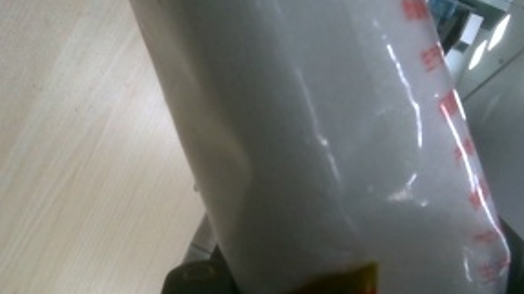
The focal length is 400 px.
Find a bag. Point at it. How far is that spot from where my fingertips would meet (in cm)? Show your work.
Where the fingertips would meet: pixel (350, 204), depth ≈ 11.2 cm
Bag: pixel (335, 181), depth ≈ 6.4 cm
Forward = object depth - fingertip depth = 6.4 - 11.2 = -4.8 cm
Right of the fingertips ≈ -0.6 cm
Down from the fingertips ≈ -0.6 cm
Distance = √(forward² + right² + down²) = √((-4.8)² + (-0.6)² + (-0.6)²) = 4.9 cm
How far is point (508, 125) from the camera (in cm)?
331.1
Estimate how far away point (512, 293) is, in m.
0.072
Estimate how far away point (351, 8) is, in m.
0.061
